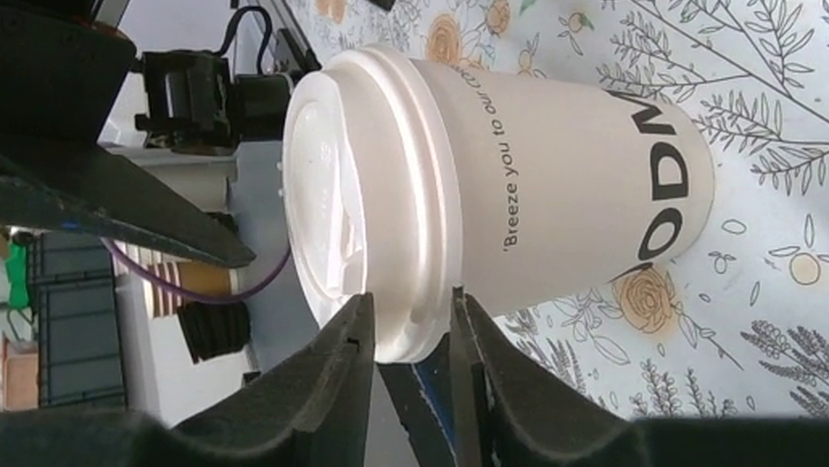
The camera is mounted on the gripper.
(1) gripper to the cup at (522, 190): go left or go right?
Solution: right
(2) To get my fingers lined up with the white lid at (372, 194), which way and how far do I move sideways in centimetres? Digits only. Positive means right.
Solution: -0.9
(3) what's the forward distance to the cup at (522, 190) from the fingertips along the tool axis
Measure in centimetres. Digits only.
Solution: 3.1
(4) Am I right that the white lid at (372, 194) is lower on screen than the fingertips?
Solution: no
